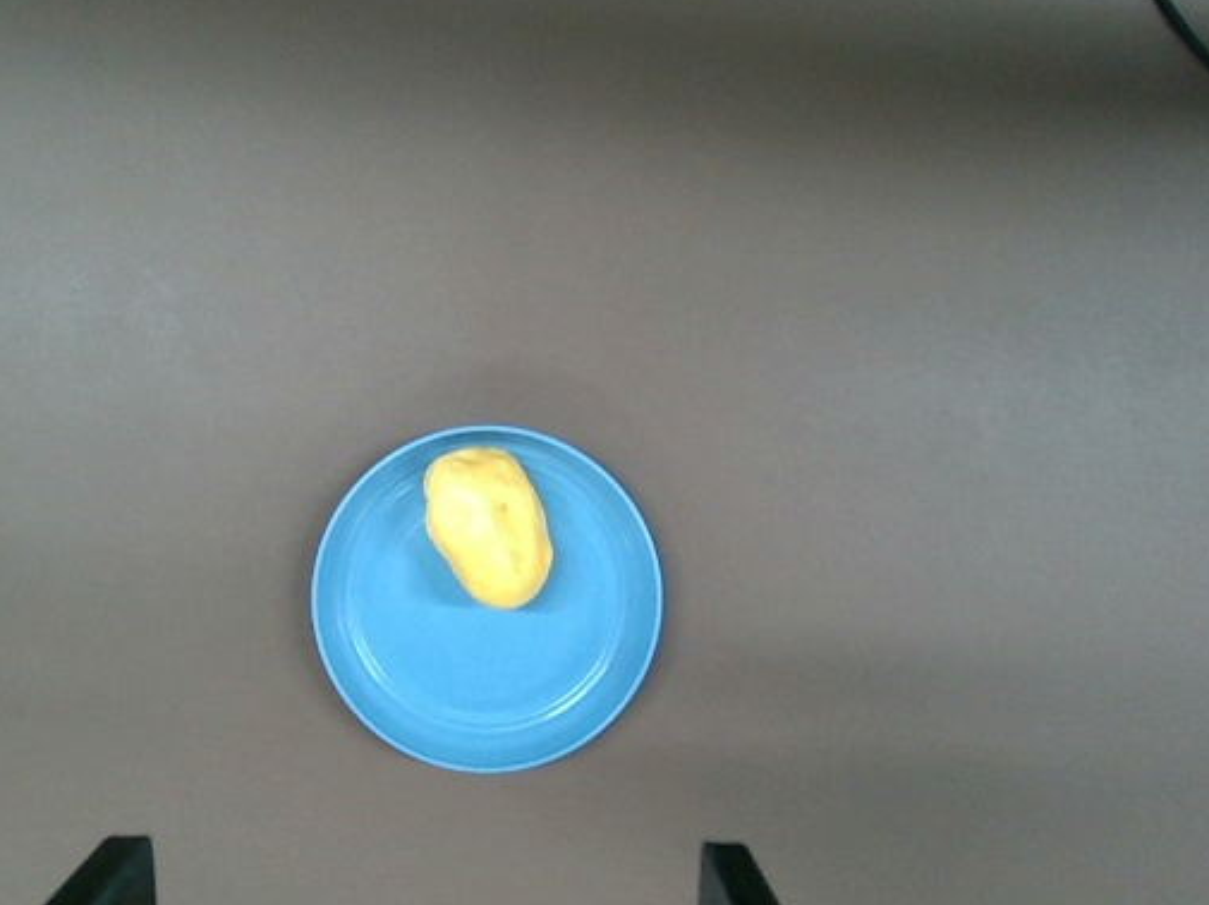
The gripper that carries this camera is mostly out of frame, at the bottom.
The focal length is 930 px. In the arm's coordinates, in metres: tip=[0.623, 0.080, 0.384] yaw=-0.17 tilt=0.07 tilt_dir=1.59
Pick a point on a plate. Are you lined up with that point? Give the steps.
Plate: pixel (472, 688)
Where the gripper would land: (479, 604)
Gap right in the picture ≈ -0.005 m
Gap up in the picture ≈ -0.054 m
Picture right, in the arm's axes = (cos(yaw), sin(yaw)) = (cos(-0.17), sin(-0.17)) = (0.986, -0.169)
Picture up, in the arm's axes = (-sin(yaw), cos(yaw)) = (0.169, 0.986)
Move = gap right * picture right + gap up * picture up = -0.005 * (0.986, -0.169) + (-0.054) * (0.169, 0.986) = (-0.014, -0.052) m
New position = tip + move = (0.623, 0.080) + (-0.014, -0.052) = (0.609, 0.028) m
Length of the move = sqrt((-0.014)^2 + (-0.052)^2) = 0.054 m
Lined up (within 0.02 m)? 0.054 >= 0.02, so no
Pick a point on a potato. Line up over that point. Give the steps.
Potato: pixel (487, 527)
Where the gripper would land: (479, 604)
Gap right in the picture ≈ 0.005 m
Gap up in the picture ≈ 0.042 m
Picture right, in the arm's axes = (cos(yaw), sin(yaw)) = (cos(-0.17), sin(-0.17)) = (0.986, -0.169)
Picture up, in the arm's axes = (-sin(yaw), cos(yaw)) = (0.169, 0.986)
Move = gap right * picture right + gap up * picture up = 0.005 * (0.986, -0.169) + 0.042 * (0.169, 0.986) = (0.012, 0.041) m
New position = tip + move = (0.623, 0.080) + (0.012, 0.041) = (0.635, 0.121) m
Length of the move = sqrt(0.012^2 + 0.041^2) = 0.043 m
Lined up before the move (within 0.02 m)? 0.043 >= 0.02, so no
